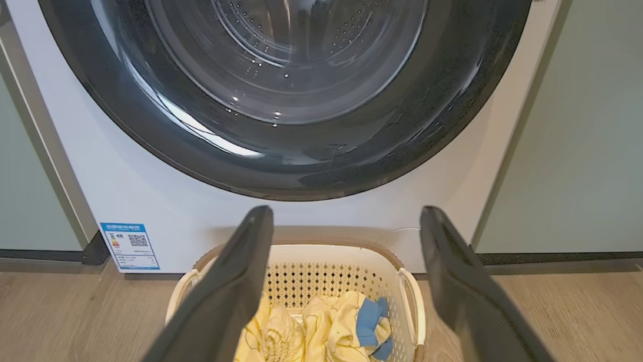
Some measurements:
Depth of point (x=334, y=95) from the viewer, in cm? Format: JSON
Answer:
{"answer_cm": 45.8}
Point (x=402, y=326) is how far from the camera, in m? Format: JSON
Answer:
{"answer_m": 0.499}
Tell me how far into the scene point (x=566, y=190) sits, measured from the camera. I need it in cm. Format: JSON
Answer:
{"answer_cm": 55.3}
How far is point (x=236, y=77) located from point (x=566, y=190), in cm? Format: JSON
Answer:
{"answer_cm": 50.9}
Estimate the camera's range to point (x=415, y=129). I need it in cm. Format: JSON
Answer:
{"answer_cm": 43.7}
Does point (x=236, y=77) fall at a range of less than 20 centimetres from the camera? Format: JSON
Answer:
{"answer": false}
